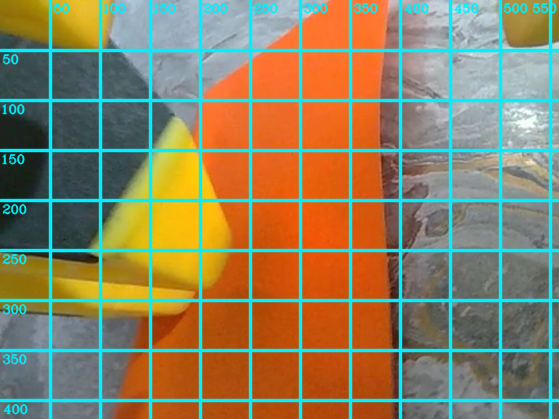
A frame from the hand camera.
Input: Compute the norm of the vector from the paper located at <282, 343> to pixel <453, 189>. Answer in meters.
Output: 0.055
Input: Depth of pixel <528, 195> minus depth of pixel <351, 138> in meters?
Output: -0.043
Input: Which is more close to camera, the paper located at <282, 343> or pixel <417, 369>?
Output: pixel <417, 369>
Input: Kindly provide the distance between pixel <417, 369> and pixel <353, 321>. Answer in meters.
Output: 0.020
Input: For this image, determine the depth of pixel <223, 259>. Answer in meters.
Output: 0.137
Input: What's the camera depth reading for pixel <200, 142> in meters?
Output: 0.204
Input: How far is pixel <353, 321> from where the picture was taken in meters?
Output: 0.118
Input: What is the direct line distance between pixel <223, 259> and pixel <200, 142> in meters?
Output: 0.079
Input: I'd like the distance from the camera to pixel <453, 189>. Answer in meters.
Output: 0.117
